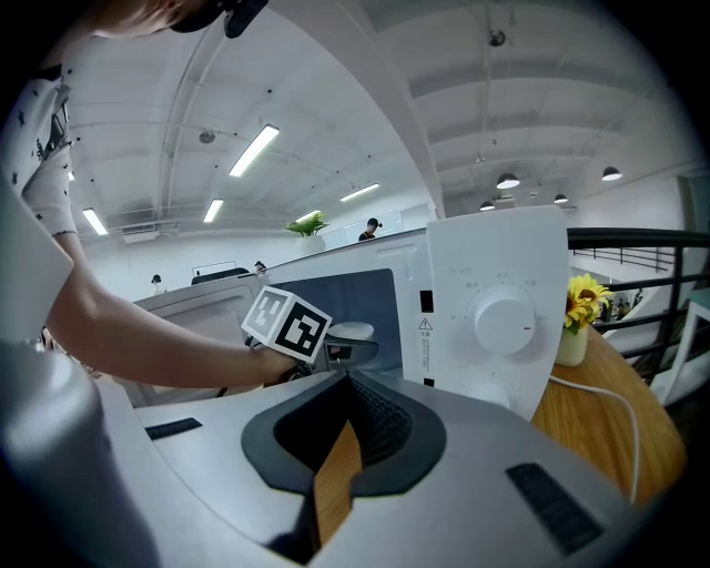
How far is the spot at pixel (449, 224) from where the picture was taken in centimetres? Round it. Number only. 10
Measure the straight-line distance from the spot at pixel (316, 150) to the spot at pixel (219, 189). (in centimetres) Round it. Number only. 235
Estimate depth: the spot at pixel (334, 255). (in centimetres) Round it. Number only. 21
